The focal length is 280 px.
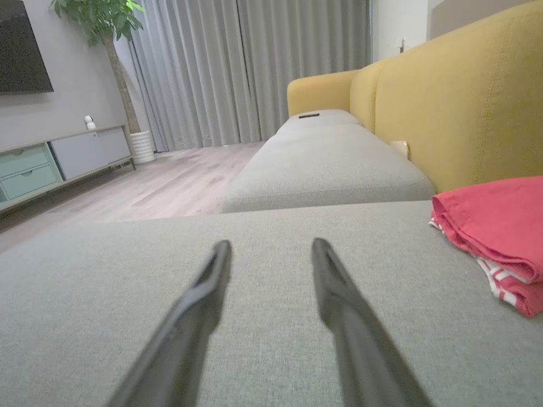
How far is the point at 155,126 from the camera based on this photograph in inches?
163.36

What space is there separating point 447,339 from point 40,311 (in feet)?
1.35

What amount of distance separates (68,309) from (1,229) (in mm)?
2255

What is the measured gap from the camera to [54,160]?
2.17 metres

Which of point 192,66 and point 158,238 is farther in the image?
point 192,66

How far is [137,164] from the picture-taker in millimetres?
3430

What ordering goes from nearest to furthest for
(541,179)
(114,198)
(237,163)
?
(541,179)
(114,198)
(237,163)

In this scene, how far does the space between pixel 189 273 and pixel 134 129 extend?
3.69 metres

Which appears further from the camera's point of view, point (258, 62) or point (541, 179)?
point (258, 62)

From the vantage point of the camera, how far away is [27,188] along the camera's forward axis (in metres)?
1.94

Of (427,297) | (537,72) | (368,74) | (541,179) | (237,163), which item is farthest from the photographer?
(237,163)

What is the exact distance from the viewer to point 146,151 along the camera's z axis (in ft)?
11.34

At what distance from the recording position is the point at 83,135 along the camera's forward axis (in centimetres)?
246.8

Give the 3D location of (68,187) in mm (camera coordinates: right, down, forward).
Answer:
(-2032, -163, 2746)

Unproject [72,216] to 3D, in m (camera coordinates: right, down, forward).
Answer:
(-1.365, 0.090, 1.862)

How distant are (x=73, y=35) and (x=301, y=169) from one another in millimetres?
3324

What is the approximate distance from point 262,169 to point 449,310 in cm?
67.5

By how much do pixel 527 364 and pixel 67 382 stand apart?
352mm

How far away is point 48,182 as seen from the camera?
2.10m

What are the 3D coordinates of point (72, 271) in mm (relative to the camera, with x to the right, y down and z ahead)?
(-280, 94, 375)

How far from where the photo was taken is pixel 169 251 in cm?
38.5

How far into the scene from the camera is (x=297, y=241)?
1.187 ft

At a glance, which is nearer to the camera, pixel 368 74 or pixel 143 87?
pixel 368 74
